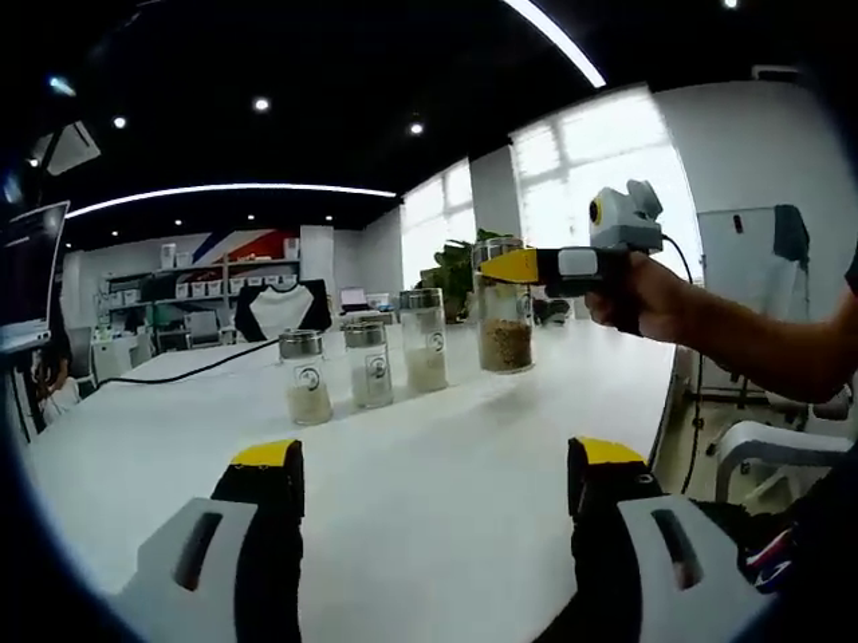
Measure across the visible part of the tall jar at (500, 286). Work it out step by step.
True size: about 11.5 cm
Opposite edges: (497, 239), (508, 373)
Apparent size = sqrt((508 - 497)^2 + (373 - 239)^2) = 134 px
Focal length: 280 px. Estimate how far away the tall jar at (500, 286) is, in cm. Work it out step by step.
Distance from the camera = focal length * true size / apparent size = 280 * 11.5 / 134 = 24.0 cm
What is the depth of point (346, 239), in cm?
536.2
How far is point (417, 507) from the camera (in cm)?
12.7
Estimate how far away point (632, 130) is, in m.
1.570
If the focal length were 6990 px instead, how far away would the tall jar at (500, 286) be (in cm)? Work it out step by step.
Distance from the camera = focal length * true size / apparent size = 6990 * 11.5 / 134 = 599.9 cm
